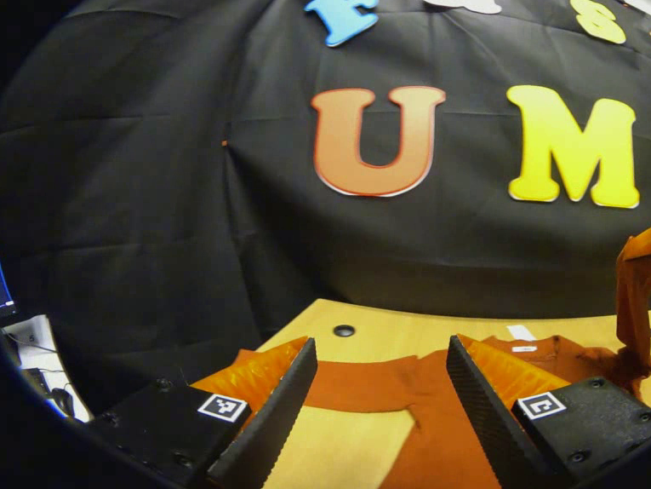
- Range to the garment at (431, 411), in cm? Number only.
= 29.2
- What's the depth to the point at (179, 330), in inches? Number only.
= 25.3
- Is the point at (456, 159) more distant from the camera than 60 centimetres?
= no
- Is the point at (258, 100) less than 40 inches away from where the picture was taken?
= yes
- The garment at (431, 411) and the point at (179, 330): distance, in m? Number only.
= 0.648
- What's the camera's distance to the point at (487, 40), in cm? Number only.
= 36.9
